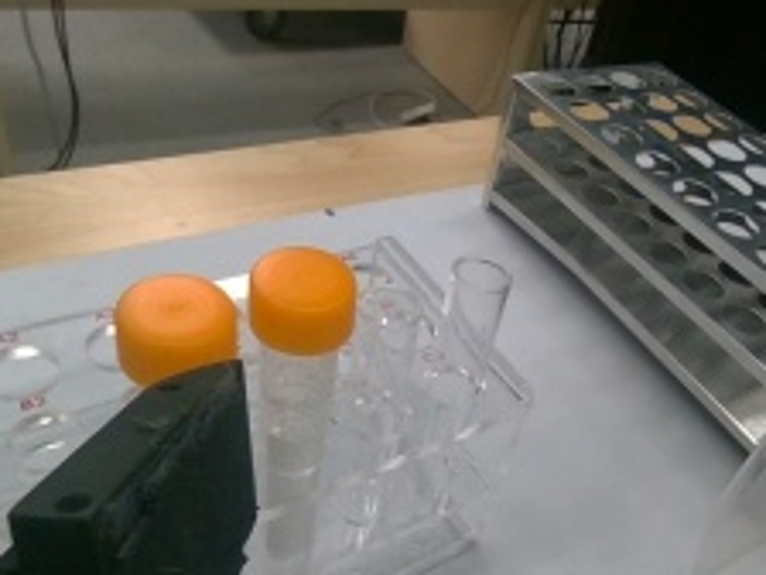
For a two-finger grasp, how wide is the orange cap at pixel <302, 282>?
It measures about 19 millimeters.
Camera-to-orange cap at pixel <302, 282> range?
Looks like 141 millimeters.
